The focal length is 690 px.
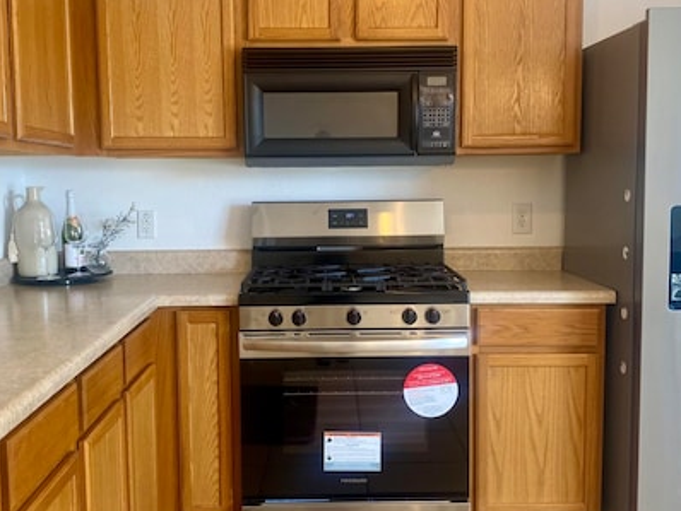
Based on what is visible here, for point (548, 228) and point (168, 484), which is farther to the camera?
point (548, 228)

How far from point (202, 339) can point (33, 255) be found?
2.44 ft

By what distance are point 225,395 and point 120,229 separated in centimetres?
89

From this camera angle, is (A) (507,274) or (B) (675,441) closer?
(B) (675,441)

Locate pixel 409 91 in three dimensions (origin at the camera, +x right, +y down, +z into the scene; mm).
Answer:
(245, -582, 2465)

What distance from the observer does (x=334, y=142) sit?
248 centimetres

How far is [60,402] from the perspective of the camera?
1.45 metres

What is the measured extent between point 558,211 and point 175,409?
1.70m

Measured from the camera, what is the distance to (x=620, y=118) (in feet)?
7.51

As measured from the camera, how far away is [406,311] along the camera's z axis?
226cm

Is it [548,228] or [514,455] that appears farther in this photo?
[548,228]

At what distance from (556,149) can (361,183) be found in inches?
30.2

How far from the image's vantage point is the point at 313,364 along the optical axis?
2.29 meters

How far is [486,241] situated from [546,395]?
0.73m

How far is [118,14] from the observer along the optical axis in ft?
8.10

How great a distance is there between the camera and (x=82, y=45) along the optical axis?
247 centimetres

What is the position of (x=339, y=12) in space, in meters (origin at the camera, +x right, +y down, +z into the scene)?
(0.00, -0.87, 2.49)

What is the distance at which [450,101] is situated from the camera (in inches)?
96.8

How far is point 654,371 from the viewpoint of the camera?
7.21 ft

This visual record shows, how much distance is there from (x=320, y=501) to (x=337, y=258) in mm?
937

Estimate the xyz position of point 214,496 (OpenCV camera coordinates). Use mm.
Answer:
(-439, 841, 2406)
